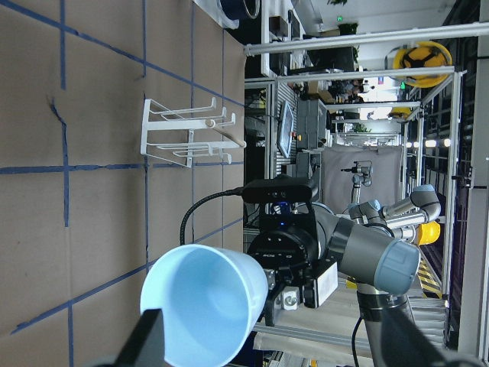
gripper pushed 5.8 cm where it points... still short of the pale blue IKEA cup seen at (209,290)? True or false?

true

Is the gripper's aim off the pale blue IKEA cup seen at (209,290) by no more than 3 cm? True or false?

false

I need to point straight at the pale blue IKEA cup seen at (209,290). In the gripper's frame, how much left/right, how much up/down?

left: 4.1 cm / down: 3.6 cm

